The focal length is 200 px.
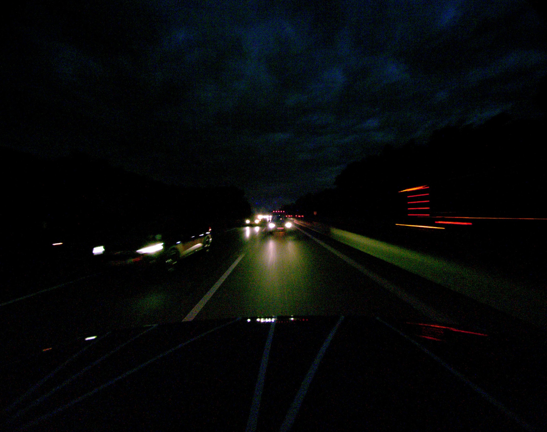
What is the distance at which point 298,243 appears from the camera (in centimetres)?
1127

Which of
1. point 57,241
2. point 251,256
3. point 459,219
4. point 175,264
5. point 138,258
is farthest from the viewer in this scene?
point 459,219

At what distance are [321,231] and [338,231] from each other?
4.35 m

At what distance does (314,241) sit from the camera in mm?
12040

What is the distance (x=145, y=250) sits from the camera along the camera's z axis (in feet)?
16.5

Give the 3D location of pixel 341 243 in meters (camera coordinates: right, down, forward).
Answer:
(3.47, 1.39, 10.12)

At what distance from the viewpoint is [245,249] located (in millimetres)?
9611

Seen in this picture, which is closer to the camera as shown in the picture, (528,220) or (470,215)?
(528,220)

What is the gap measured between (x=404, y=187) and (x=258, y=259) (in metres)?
58.6

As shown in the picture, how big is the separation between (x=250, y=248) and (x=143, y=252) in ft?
18.0

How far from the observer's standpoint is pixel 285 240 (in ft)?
41.3

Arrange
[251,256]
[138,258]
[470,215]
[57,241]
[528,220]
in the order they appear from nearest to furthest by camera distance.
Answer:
[138,258] < [251,256] < [57,241] < [528,220] < [470,215]

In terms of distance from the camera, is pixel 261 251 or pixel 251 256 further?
pixel 261 251

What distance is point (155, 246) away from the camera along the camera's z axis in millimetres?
5226

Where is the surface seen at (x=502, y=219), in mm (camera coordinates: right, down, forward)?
(13220, 184, 11342)

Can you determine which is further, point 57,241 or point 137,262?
point 57,241

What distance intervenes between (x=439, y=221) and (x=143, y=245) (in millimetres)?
19810

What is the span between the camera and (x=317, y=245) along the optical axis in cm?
1050

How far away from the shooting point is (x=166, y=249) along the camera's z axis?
5.32m

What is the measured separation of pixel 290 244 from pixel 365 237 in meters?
4.30

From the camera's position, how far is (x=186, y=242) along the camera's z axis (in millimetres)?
6517

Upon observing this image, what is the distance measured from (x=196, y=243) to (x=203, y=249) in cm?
74

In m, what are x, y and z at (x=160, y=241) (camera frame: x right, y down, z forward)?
(-3.18, 0.71, 5.63)
